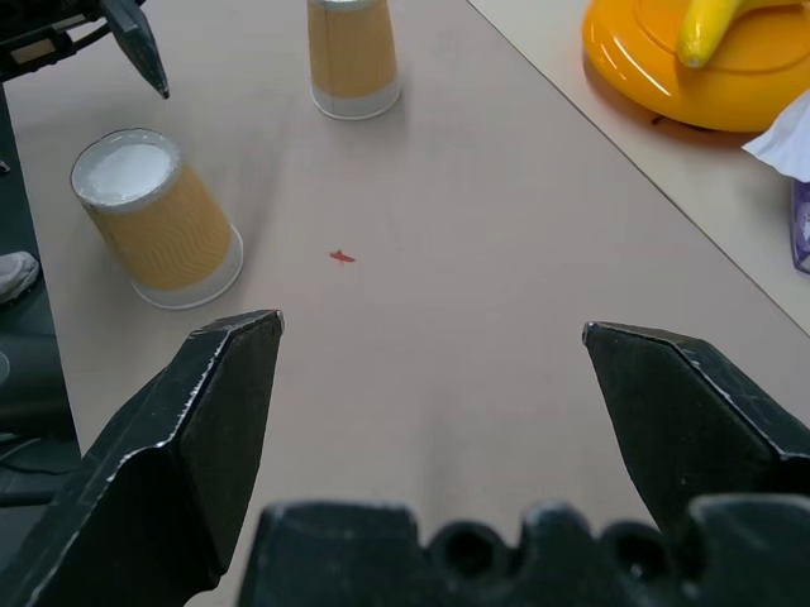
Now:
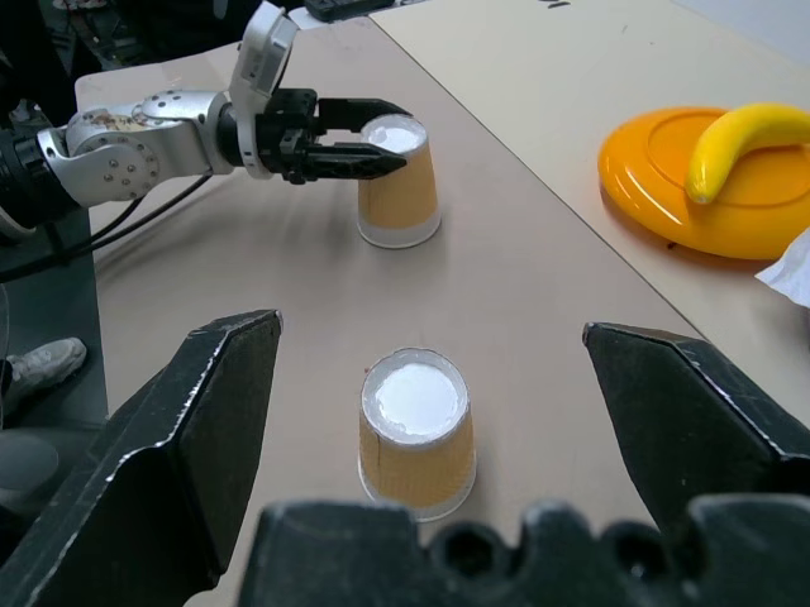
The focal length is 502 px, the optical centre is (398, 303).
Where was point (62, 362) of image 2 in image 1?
[13, 277]
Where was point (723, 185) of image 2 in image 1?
[717, 47]
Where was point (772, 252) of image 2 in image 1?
[762, 123]
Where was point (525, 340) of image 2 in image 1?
[496, 220]
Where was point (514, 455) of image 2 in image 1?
[482, 337]
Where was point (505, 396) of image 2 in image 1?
[474, 277]
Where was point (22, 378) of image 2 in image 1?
out of view
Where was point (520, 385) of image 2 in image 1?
[490, 265]
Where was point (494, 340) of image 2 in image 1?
[463, 220]
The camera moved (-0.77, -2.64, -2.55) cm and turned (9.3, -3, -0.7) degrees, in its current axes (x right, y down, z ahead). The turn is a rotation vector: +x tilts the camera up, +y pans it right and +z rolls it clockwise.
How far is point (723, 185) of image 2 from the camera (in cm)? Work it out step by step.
Match in image 1: (717, 47)
Lens distortion: small
Without the rotation = (717, 47) rotated by (-9.3, 3, 0.7) degrees = (735, 140)
Parallax in y = 140 - 185 = -45 px
Pixels from centre = 140 - 303 = -163 px
Depth = (focal length × move down - pixels from centre × move ahead) / parallax = (502 × (-2.64) - (-163) × (-2.55)) / (-45) = (-1325.28 - 415.65) / (-45) = -1740.93 / (-45) = 38.7 cm
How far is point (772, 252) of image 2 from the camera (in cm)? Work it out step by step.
Match in image 1: (762, 123)
Lens distortion: small
Without the rotation = (762, 123) rotated by (-9.3, 3, 0.7) degrees = (788, 210)
Parallax in y = 210 - 252 = -42 px
Pixels from centre = 210 - 303 = -93 px
Depth = (focal length × move down - pixels from centre × move ahead) / parallax = (502 × (-2.64) - (-93) × (-2.55)) / (-42) = (-1325.28 - 237.15) / (-42) = -1562.43 / (-42) = 37.2 cm
